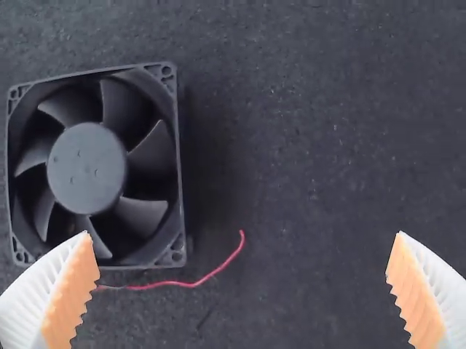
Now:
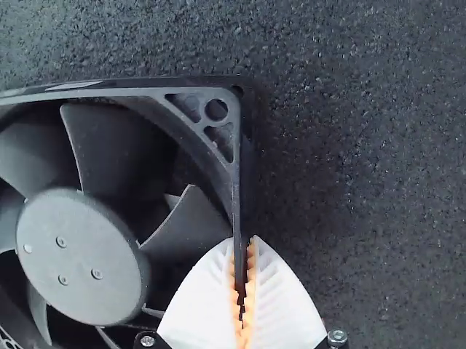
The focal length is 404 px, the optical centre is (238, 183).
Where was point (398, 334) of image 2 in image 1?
[328, 216]
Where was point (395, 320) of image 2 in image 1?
[322, 202]
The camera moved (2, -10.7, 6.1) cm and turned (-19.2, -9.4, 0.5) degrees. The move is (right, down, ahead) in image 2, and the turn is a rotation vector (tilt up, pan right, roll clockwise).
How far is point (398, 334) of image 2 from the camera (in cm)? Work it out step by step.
In image 1: (328, 216)
Lens distortion: too large to triangulate
Depth ≈ 12.8 cm
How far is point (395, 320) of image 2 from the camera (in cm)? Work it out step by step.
In image 1: (322, 202)
Lens distortion: too large to triangulate
Depth ≈ 12.6 cm
